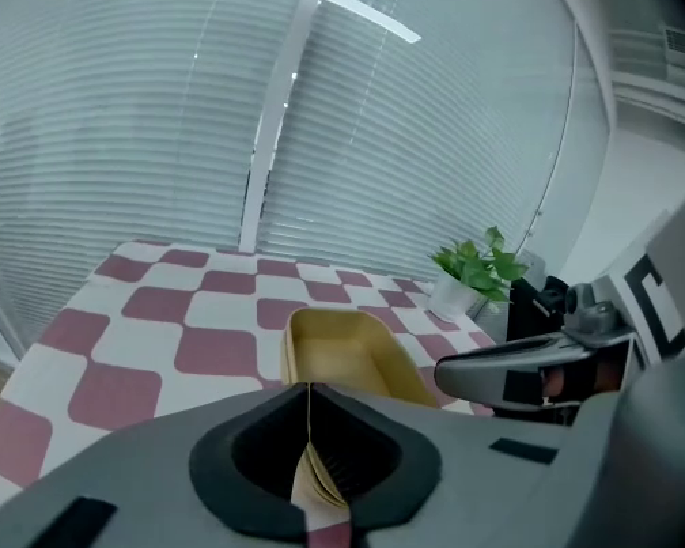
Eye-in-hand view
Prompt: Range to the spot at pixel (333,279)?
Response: roughly 42.7 cm

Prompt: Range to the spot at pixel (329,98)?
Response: roughly 34.0 cm

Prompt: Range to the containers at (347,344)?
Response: roughly 23.0 cm

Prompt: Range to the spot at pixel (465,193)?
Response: roughly 57.3 cm

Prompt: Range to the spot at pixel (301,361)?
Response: roughly 19.1 cm

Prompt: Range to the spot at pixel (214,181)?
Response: roughly 33.2 cm

